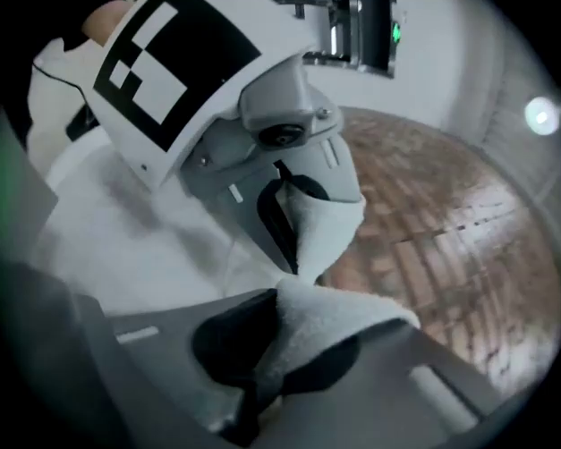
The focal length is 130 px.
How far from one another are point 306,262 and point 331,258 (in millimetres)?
21

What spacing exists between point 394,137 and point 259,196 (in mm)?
907

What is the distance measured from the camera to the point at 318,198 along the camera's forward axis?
10.3 centimetres

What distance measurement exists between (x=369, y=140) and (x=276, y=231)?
2.183 ft

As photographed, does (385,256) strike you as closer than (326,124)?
No

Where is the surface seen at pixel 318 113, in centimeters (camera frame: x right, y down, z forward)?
(2.7, -7.8, 7.7)

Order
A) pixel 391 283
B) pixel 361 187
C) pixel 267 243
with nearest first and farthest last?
pixel 267 243
pixel 391 283
pixel 361 187

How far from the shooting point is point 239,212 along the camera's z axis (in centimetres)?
11.3

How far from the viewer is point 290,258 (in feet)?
0.417

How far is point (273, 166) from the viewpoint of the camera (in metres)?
0.098

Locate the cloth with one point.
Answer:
(339,316)

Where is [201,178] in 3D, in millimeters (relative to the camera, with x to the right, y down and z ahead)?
(-67, -39, 102)

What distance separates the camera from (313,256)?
0.106m

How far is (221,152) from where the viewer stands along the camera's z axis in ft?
0.286

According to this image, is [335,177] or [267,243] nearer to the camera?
[335,177]

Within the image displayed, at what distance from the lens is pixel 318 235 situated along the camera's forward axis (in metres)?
0.111

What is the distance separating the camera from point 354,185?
0.314ft

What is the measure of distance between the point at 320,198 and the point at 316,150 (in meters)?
0.036
